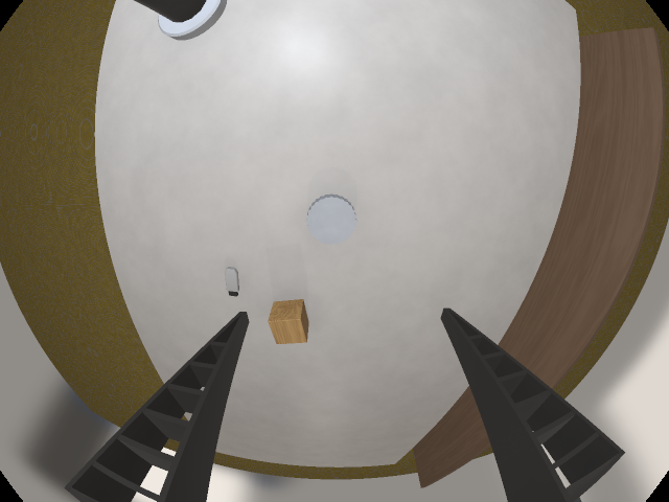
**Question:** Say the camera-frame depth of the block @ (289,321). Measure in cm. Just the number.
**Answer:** 30.4

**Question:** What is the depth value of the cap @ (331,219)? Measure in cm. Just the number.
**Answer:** 27.7

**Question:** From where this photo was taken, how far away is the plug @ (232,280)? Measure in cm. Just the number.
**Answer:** 31.7

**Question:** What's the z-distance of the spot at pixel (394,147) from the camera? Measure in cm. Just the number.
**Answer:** 25.8

